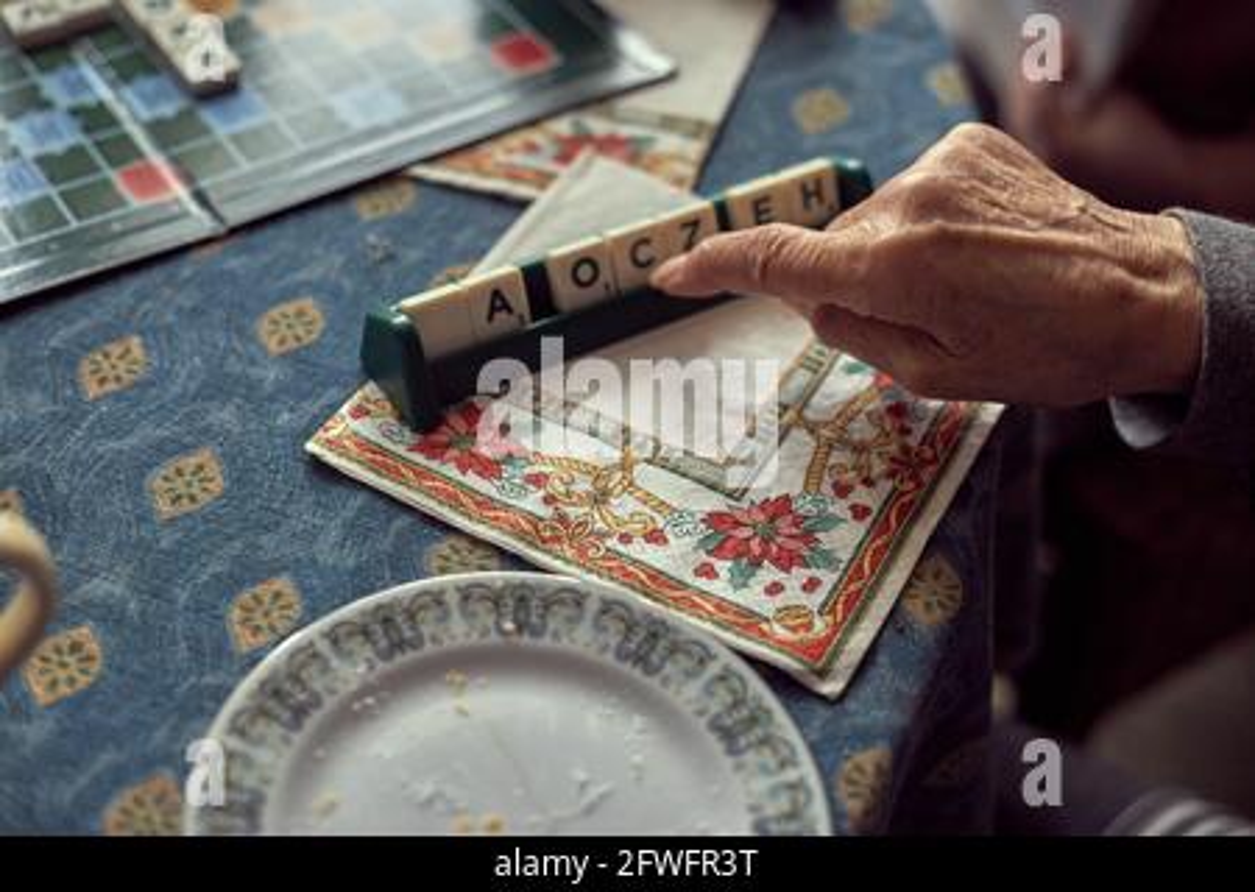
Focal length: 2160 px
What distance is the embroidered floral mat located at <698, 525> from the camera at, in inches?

26.4in

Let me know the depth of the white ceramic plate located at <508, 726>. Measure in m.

0.623m

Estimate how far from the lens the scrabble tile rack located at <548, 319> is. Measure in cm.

71.3cm

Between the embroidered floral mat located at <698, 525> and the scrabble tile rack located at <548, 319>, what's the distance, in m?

0.092m

